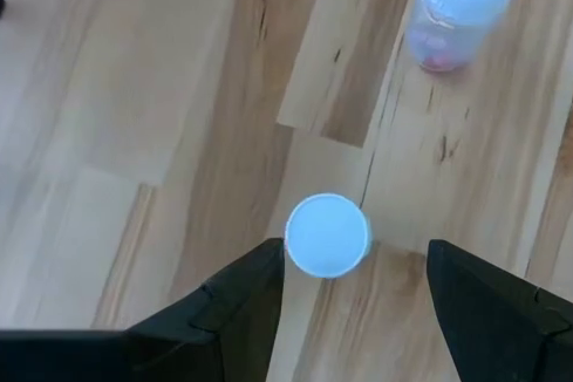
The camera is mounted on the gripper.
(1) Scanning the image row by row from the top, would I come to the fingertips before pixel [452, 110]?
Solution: No.
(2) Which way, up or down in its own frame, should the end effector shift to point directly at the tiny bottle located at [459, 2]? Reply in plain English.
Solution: In the gripper frame, the vertical direction toward the tiny bottle located at [459, 2] is up.
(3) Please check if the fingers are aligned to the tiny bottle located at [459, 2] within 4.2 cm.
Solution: No
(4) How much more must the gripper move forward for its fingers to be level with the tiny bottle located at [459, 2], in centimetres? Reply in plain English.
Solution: In the gripper's forward direction, the gap from the tips to the tiny bottle located at [459, 2] measures 4.8 cm.
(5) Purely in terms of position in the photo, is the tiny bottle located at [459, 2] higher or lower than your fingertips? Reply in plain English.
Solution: In the photo, the tiny bottle located at [459, 2] appears higher than the fingertips.
